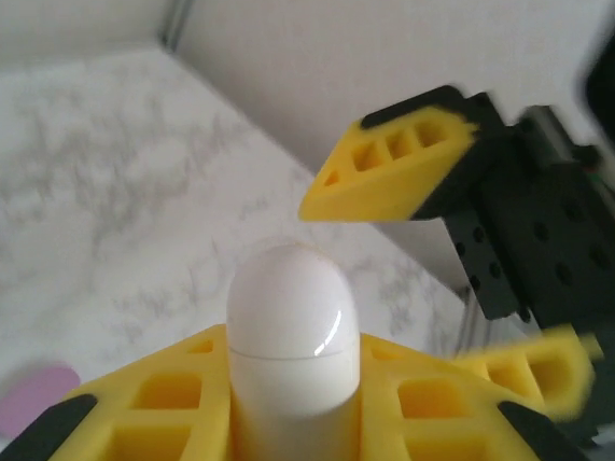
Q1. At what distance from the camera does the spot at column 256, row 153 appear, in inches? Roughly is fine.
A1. Around 27 in.

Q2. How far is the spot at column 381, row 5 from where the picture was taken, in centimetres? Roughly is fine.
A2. 63 cm or so.

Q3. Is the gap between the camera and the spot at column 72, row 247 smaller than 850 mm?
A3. Yes

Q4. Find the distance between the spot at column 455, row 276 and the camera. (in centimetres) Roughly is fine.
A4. It's roughly 79 cm from the lens.

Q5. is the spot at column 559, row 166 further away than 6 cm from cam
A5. Yes

